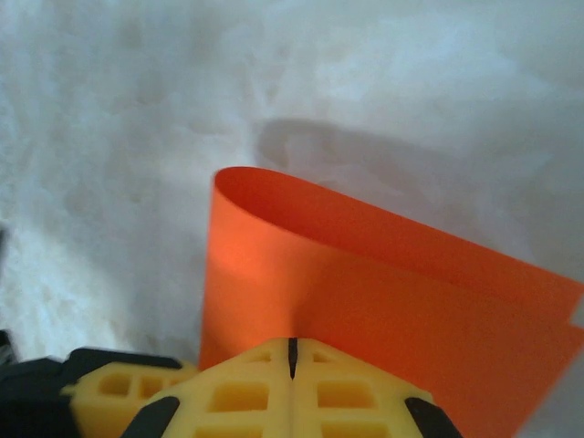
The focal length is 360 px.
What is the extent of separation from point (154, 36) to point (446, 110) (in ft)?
0.399

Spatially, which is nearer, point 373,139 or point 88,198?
point 373,139

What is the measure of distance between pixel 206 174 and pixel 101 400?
8.3 cm

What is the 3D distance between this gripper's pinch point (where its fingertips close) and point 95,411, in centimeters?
7.0

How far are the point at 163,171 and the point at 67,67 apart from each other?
103 millimetres

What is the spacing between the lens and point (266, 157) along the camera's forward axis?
0.116 metres

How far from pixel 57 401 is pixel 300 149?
0.350 ft

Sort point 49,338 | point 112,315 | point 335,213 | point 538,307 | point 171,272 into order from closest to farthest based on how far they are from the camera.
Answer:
point 538,307, point 335,213, point 171,272, point 112,315, point 49,338

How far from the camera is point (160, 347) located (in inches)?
6.61

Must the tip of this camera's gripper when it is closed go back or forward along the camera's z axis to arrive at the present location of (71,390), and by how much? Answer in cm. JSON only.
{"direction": "forward", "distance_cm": 2.0}

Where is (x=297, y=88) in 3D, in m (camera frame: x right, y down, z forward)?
(0.002, -0.040, 0.106)

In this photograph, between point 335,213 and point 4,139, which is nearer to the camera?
point 335,213

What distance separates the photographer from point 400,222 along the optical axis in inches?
3.53

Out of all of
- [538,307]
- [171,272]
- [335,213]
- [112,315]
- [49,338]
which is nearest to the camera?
[538,307]

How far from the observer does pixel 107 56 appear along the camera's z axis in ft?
0.552

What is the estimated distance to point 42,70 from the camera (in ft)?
0.701

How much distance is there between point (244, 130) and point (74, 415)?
106 millimetres

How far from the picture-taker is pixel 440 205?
0.086 m

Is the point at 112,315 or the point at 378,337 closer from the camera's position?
the point at 378,337

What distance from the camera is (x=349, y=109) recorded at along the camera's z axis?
0.097 metres

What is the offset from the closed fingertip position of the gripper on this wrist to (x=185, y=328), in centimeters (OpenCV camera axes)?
(-4.6, 1.0, 6.1)

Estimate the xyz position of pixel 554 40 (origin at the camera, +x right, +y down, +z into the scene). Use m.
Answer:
(0.051, -0.036, 0.070)

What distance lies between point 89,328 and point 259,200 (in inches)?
7.02

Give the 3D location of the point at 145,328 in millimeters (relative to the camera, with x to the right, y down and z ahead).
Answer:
(-71, 52, 174)

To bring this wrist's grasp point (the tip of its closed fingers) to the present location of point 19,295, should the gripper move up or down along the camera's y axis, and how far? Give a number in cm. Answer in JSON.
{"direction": "down", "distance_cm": 2.3}

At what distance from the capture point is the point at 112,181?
178mm

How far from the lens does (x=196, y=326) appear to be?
0.489 ft
